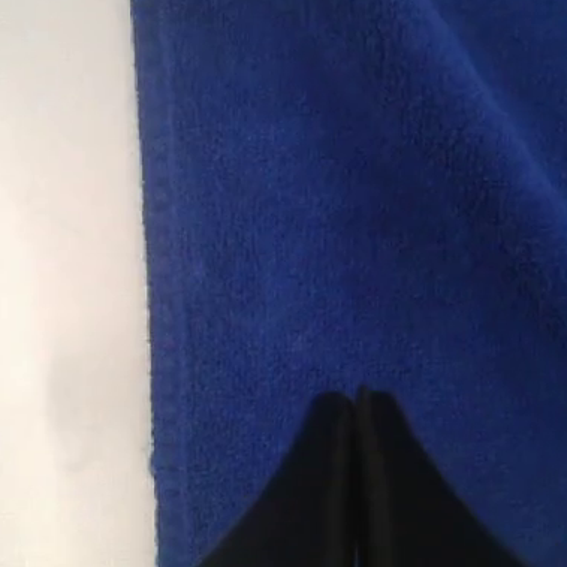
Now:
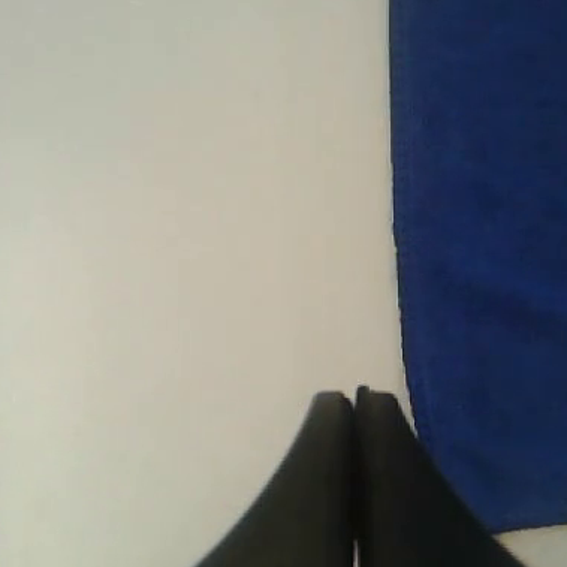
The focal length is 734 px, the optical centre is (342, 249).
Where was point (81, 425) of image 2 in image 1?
out of view
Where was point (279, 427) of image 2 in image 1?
out of view
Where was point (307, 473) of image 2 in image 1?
on the gripper
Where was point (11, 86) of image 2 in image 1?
out of view
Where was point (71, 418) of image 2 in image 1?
out of view
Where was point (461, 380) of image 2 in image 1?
out of view
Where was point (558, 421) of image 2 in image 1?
out of view
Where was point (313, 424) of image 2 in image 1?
on the gripper
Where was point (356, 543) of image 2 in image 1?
on the gripper
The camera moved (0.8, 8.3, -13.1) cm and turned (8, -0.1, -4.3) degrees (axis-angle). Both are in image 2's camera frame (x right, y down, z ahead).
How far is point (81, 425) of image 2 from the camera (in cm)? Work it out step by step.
Match in image 1: out of view, so can't triangulate
Depth by eye ≈ 26.3 cm
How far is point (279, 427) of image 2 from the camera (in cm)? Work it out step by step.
Match in image 1: out of view, so can't triangulate
Depth by eye ≈ 26.8 cm
